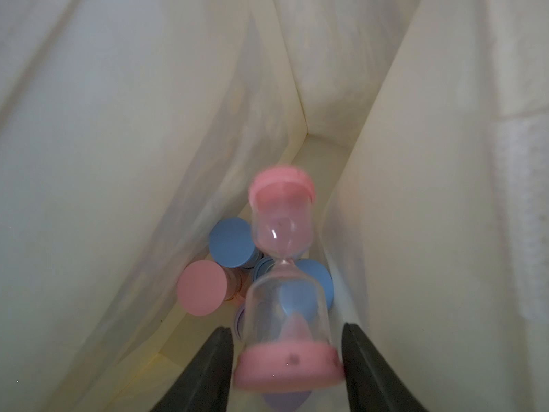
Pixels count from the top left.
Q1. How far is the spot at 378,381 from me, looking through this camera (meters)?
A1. Around 0.063 meters.

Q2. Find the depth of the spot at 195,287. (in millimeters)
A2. Around 205 millimeters.

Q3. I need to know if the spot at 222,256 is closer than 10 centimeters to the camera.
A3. No.

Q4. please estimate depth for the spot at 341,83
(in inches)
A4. Around 7.8 inches.

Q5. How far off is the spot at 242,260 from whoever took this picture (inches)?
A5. Around 8.2 inches.

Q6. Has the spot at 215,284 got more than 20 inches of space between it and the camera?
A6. No.

